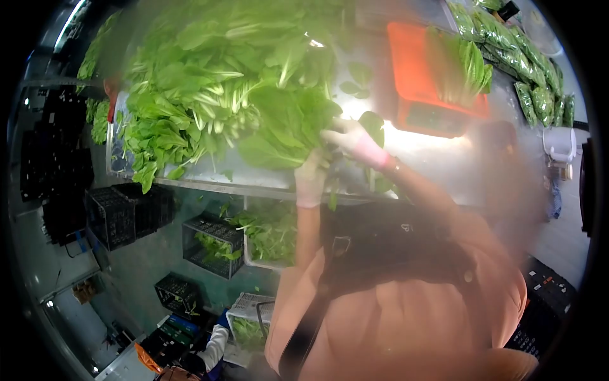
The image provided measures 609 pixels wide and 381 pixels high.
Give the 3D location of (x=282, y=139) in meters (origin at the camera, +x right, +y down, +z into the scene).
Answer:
(-0.024, -0.085, 0.343)

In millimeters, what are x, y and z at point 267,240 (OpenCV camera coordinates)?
(-175, 313, 1129)

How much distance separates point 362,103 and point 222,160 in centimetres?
43.1

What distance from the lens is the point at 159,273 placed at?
1351 mm

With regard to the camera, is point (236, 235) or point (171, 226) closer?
point (236, 235)

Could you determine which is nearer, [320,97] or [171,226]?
[320,97]

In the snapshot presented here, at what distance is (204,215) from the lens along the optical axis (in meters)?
1.382

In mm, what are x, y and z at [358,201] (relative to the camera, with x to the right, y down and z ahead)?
(160, 36, 488)

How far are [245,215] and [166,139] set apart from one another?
691mm

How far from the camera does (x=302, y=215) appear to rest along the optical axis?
418 millimetres

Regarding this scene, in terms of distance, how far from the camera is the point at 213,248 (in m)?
1.374

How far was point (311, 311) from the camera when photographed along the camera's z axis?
8.52 inches

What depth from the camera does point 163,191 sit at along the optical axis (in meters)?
1.351

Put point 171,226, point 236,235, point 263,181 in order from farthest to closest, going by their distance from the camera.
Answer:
point 171,226, point 236,235, point 263,181

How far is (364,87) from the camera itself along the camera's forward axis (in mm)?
461

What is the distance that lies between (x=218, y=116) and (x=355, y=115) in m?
0.357

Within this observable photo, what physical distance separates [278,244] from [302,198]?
77.0 centimetres

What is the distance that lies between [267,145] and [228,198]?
45.04 inches

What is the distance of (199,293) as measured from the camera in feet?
4.821

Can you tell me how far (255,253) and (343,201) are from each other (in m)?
0.853

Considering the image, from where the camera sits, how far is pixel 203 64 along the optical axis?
363 mm

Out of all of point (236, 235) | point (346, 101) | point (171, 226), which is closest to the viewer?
point (346, 101)
